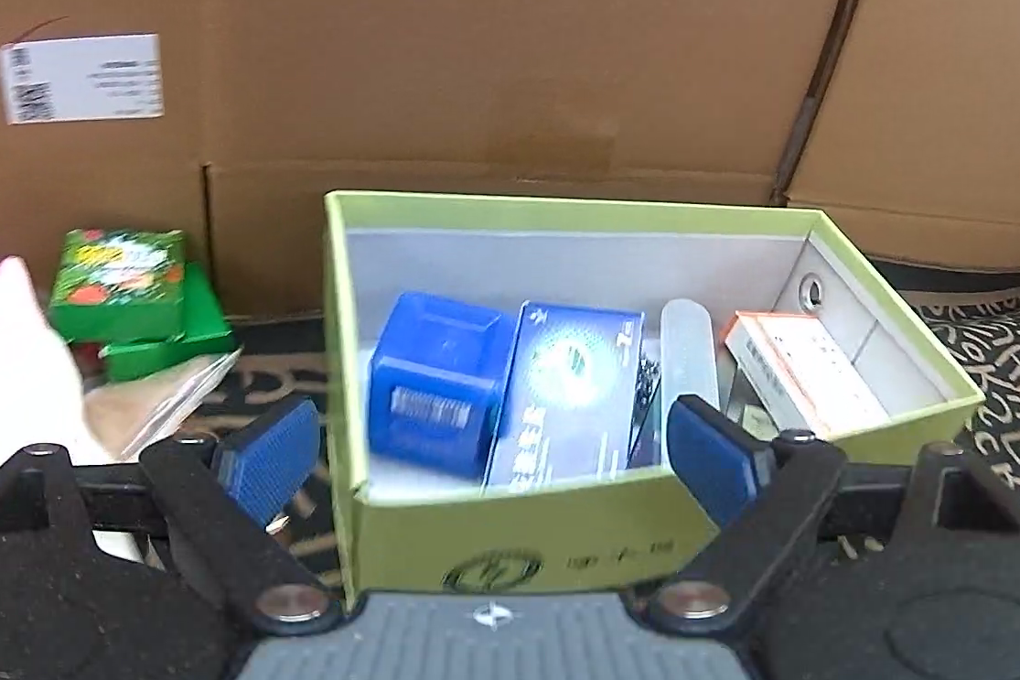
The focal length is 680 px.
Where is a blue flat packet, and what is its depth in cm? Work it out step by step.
Pixel: (566, 389)
Edge pixels: (507, 393), (632, 407)
Size in the image = √((632 - 507)² + (407 - 393)²) = 126 px
Physical size ≈ 5.2 cm
Distance = focal length × physical size / size in the image = 680 × 5.2 / 126 = 28.1 cm
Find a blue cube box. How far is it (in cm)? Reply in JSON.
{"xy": [438, 384], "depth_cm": 26.1}
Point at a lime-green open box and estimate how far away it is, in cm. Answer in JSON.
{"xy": [520, 545], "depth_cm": 20.5}
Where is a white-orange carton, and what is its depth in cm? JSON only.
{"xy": [804, 371], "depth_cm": 29.8}
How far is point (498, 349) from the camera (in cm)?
28.1
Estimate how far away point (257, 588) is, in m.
0.062
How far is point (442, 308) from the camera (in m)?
0.296
